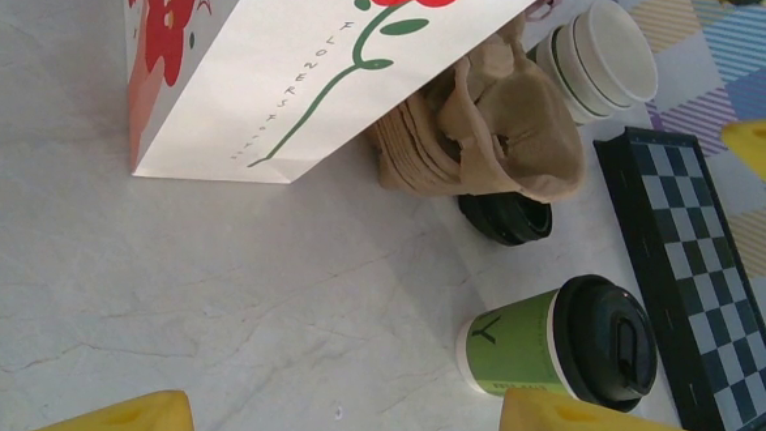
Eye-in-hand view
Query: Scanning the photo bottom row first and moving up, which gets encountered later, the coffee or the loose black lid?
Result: The loose black lid.
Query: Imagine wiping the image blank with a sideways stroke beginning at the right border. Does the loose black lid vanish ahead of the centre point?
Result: Yes.
